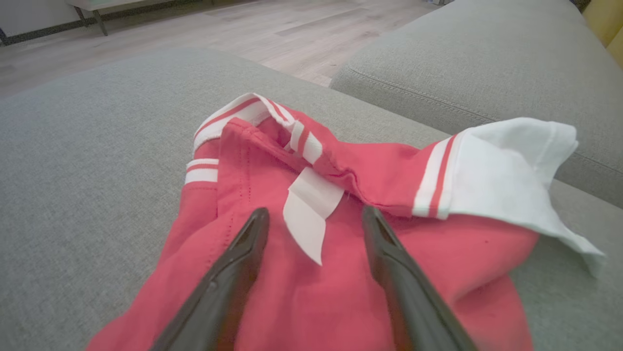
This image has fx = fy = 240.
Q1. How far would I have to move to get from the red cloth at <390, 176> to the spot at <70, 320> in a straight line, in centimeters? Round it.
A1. approximately 18 centimeters

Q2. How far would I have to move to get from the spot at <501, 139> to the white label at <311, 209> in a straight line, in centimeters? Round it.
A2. approximately 15 centimeters

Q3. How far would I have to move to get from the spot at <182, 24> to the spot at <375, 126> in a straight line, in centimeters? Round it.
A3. approximately 201 centimeters

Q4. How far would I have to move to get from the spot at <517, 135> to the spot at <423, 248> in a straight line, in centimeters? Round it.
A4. approximately 13 centimeters

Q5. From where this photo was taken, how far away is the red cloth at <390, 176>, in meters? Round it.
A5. approximately 0.14 meters

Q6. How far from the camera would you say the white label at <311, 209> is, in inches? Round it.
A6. approximately 5 inches

